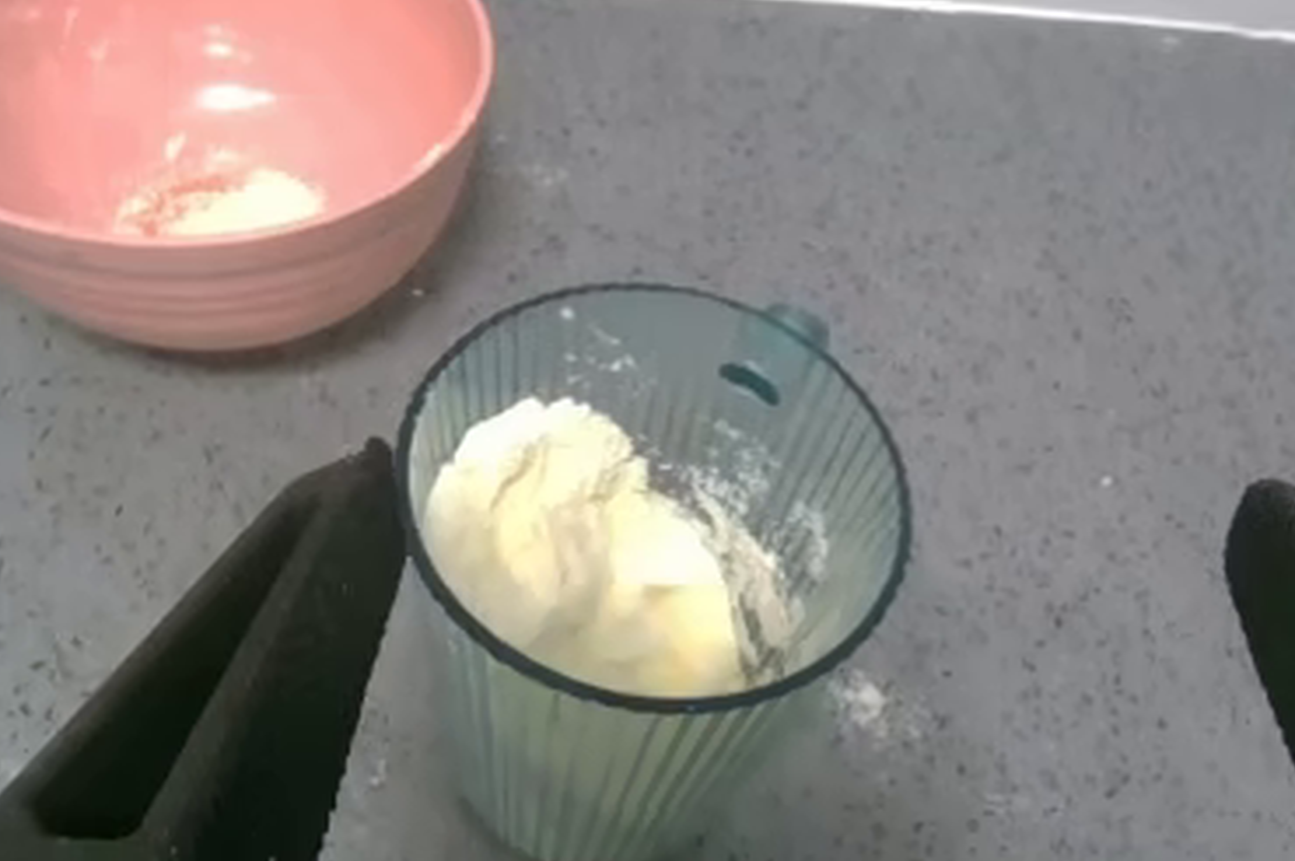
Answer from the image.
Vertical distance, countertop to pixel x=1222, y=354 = 0.000 metres
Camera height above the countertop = 0.256 metres
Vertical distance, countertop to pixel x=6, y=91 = 0.034 metres
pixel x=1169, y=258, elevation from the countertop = 0.000 metres
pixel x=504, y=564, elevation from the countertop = 0.075 metres
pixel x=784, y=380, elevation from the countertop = 0.096 metres
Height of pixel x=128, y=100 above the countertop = 0.022 metres
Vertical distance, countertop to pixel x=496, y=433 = 0.085 metres
